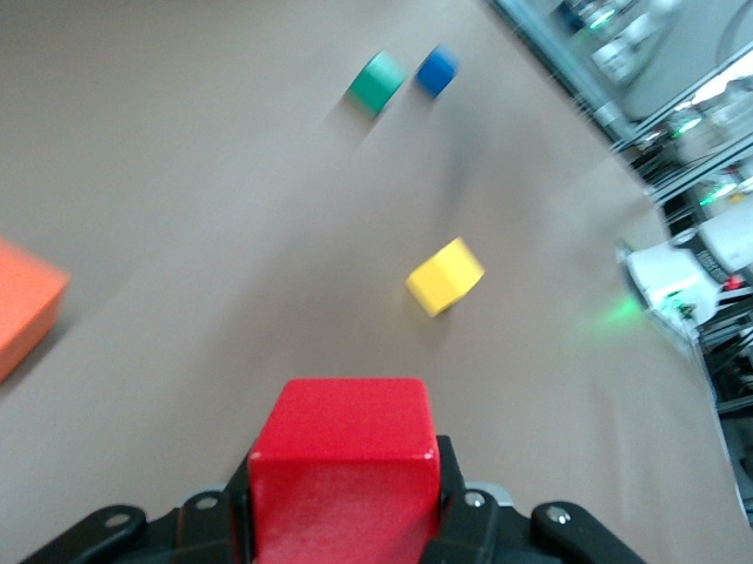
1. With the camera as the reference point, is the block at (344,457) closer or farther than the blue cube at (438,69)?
closer
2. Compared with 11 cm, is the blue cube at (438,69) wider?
no
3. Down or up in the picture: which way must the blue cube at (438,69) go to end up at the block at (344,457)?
down
